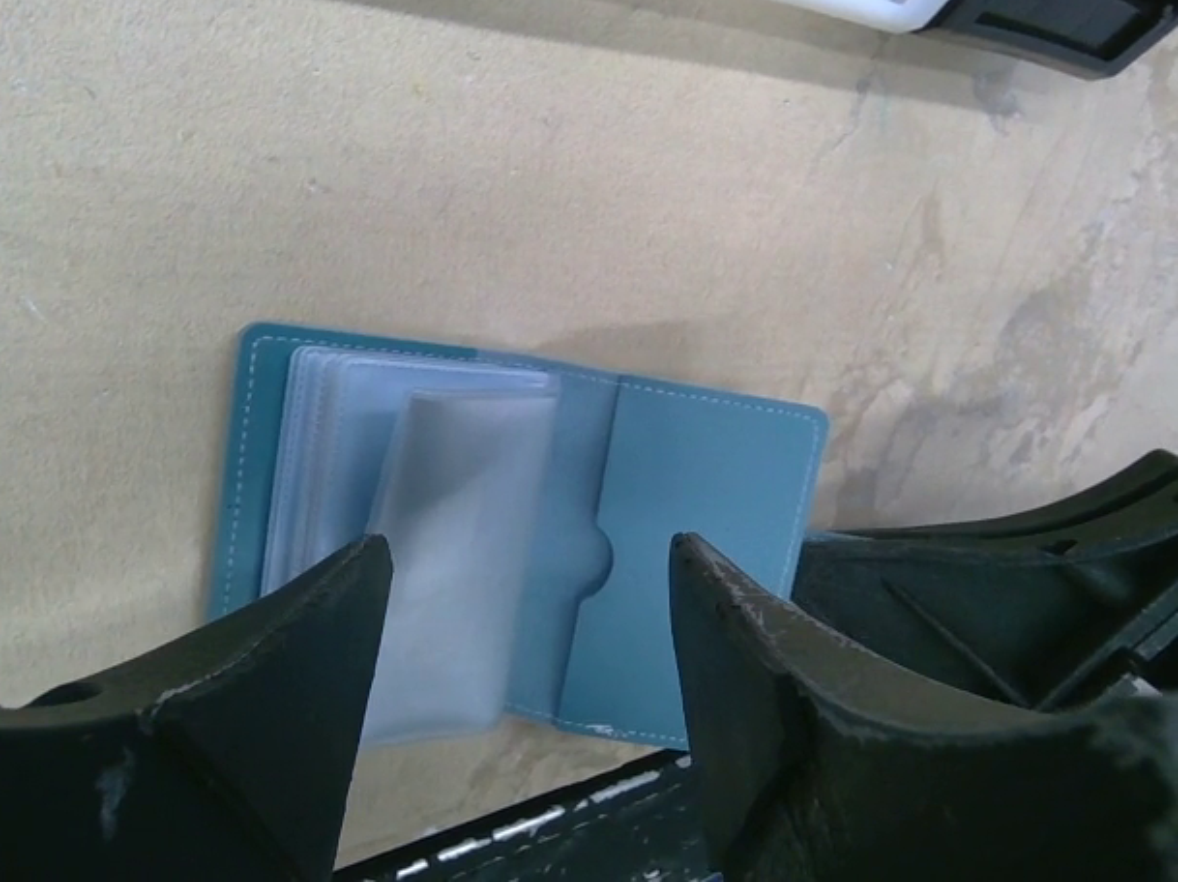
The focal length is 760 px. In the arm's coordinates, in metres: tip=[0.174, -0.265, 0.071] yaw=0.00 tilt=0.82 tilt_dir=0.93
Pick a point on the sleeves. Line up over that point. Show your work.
Sleeves: at (459, 554)
Where the gripper would land: (461, 510)
Offset right in the picture ≈ -0.001 m
Offset up in the picture ≈ -0.011 m
Picture right, in the arm's axes = (cos(yaw), sin(yaw)) = (cos(0.00), sin(0.00)) = (1.000, 0.000)
Picture up, in the arm's axes = (-sin(yaw), cos(yaw)) = (0.000, 1.000)
Move = offset right · picture right + offset up · picture up = -0.001 · (1.000, 0.000) + (-0.011) · (0.000, 1.000) = (-0.001, -0.011) m
Target = tip + move = (0.174, -0.265) + (-0.001, -0.011) = (0.173, -0.276) m
Distance to move = √((-0.001)² + (-0.011)²) = 0.011 m
Lined up before moving (within 0.02 m)? 0.011 < 0.02, so yes
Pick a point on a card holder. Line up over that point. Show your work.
Card holder: at (705, 486)
Where the gripper would land: (461, 510)
Offset right in the picture ≈ 0.067 m
Offset up in the picture ≈ -0.002 m
Picture right, in the arm's axes = (cos(yaw), sin(yaw)) = (cos(0.00), sin(0.00)) = (1.000, 0.000)
Picture up, in the arm's axes = (-sin(yaw), cos(yaw)) = (0.000, 1.000)
Move = offset right · picture right + offset up · picture up = 0.067 · (1.000, 0.000) + (-0.002) · (0.000, 1.000) = (0.067, -0.002) m
Target = tip + move = (0.174, -0.265) + (0.067, -0.002) = (0.241, -0.267) m
Distance to move = √(0.067² + (-0.002)²) = 0.067 m
Lined up before moving (within 0.02 m)? 0.067 ≥ 0.02, so no
